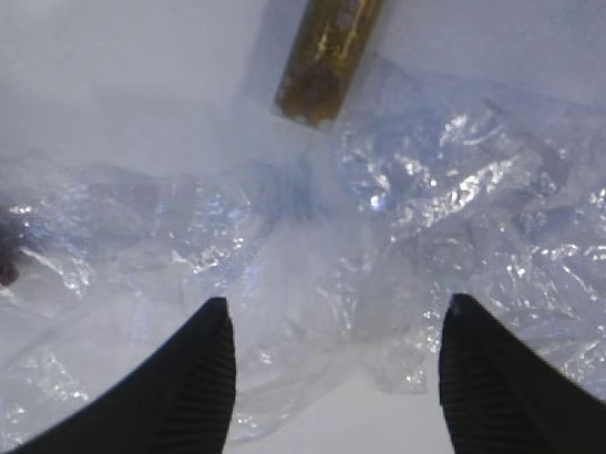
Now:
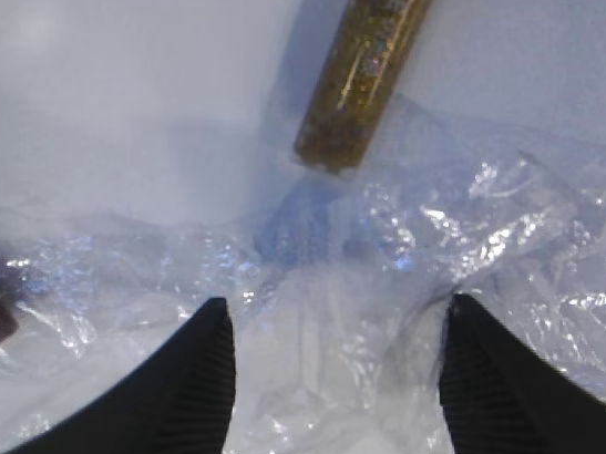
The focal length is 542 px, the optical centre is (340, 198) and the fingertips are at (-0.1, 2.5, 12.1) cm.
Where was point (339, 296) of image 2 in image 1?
[320, 236]
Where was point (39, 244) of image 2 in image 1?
[39, 192]
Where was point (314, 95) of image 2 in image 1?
[293, 49]
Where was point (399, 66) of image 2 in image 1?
[371, 20]
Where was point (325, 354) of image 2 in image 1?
[306, 289]
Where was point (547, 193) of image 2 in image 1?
[514, 142]
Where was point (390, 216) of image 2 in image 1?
[366, 163]
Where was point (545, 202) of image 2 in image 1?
[512, 151]
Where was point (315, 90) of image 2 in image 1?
[294, 43]
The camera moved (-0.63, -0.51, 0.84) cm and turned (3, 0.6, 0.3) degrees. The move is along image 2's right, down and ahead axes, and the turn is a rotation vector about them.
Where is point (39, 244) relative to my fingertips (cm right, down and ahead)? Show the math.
Same point in image 1: (39, 192)
Lens distortion: small
With the camera's turn undone = (39, 192) rotated by (-3, -0.6, -0.3) degrees = (31, 222)
Parallax in y = 222 − 244 = -22 px
Pixels from centre = 222 − 198 = 24 px
Depth = (focal length × move down − pixels from centre × move ahead) / parallax = (542 × (-0.51) − 24 × 0.84) / (-22) = (-276.42 − 20.16) / (-22) = -296.58 / (-22) = 13.5 cm
Right of the camera = (x − centre x) × depth / focal length = (39 − 340) × 13.5 / 542 = -7.5 cm
Down from the camera = (y − centre y) × depth / focal length = (244 − 198) × 13.5 / 542 = 1.1 cm
Offset = (right, down, depth) − fingertips = (-7.5, 1.1, 13.5) − (-0.1, 2.5, 12.1) = (-7.4, -1.4, 1.4) cm
Would closing now pinch that exact spot? no
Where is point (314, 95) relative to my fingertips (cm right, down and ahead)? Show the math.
Same point in image 1: (293, 49)
Lens distortion: small
With the camera's turn undone = (293, 49) rotated by (-3, -0.6, -0.3) degrees = (287, 79)
Parallax in x = 287 − 314 = -27 px
Pixels from centre = 287 − 340 = -53 px
Depth = (focal length × move right − pixels from centre × move ahead) / parallax = (542 × (-0.63) − (-53) × 0.84) / (-27) = (-341.46 − (-44.52)) / (-27) = -296.94 / (-27) = 11.0 cm
Right of the camera = (x − centre x) × depth / focal length = (314 − 340) × 11.0 / 542 = -0.5 cm
Down from the camera = (y − centre y) × depth / focal length = (95 − 198) × 11.0 / 542 = -2.1 cm
Offset = (right, down, depth) − fingertips = (-0.5, -2.1, 11.0) − (-0.1, 2.5, 12.1) = (-0.4, -4.6, -1.1) cm
Would closing now pinch that exact spot? no
